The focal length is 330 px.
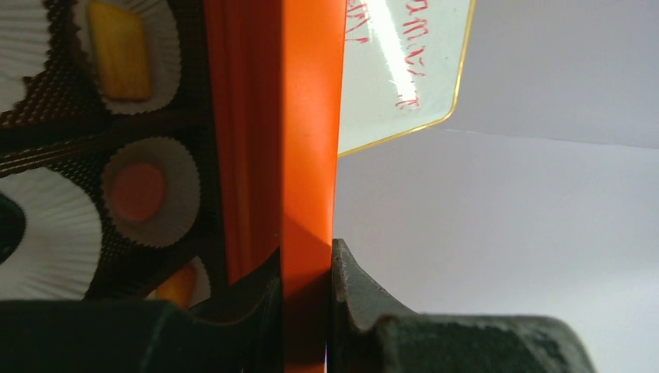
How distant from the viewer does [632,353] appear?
644 mm

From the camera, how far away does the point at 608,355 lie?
0.65 meters

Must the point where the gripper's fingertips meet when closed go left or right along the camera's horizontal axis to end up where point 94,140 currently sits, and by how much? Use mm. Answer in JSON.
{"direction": "left", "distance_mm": 129}

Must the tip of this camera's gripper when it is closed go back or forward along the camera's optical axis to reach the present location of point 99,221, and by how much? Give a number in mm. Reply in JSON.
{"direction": "forward", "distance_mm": 56}

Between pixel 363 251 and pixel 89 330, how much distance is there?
78.3cm

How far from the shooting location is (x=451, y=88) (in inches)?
19.63

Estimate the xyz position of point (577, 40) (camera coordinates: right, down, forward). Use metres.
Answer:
(0.400, -0.244, 0.542)

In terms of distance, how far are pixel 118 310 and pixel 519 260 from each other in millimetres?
832

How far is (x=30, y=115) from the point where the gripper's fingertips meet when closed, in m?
0.16

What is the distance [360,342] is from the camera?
0.103ft

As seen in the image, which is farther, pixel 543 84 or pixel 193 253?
pixel 543 84

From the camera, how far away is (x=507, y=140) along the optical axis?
0.82 meters

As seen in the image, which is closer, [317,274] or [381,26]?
[317,274]

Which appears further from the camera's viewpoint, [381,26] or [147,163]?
[381,26]

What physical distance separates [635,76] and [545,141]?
0.773ft

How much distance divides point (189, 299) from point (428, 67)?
405 mm

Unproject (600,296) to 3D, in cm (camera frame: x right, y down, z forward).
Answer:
(55.0, 22.1, 68.3)

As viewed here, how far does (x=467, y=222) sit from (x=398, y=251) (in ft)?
0.57

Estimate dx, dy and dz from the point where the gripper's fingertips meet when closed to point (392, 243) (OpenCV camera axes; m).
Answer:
(0.146, 0.103, 0.645)

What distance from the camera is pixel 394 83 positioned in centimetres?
45.4

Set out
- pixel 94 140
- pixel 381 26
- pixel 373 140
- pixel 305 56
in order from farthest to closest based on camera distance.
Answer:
pixel 373 140 > pixel 381 26 > pixel 94 140 > pixel 305 56

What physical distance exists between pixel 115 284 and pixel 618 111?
0.88 m

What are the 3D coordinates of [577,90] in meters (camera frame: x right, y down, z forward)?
(0.473, -0.193, 0.642)

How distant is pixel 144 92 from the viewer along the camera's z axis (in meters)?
0.22

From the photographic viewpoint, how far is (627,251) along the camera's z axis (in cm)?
69.9

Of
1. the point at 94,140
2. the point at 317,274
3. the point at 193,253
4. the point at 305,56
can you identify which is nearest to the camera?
the point at 305,56

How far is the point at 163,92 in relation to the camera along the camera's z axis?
0.24 meters
